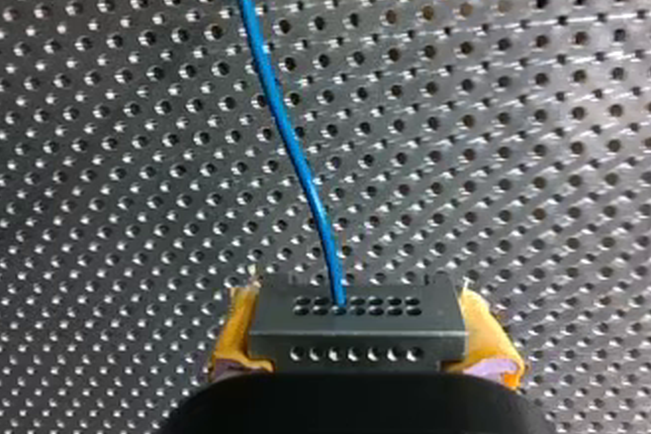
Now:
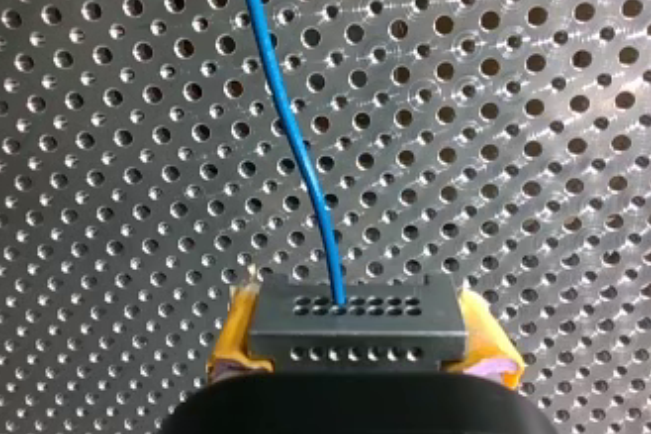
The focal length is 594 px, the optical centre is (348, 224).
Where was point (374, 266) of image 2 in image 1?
hidden
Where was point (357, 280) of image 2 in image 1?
hidden
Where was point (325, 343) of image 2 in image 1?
on the gripper
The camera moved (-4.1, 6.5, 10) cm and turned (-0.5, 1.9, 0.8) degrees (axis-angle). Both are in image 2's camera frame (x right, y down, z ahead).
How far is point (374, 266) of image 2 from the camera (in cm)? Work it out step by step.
Match in image 1: hidden, so can't triangulate
Depth ≈ 32.1 cm
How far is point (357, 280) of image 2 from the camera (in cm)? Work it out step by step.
Match in image 1: hidden, so can't triangulate
Depth ≈ 32.2 cm
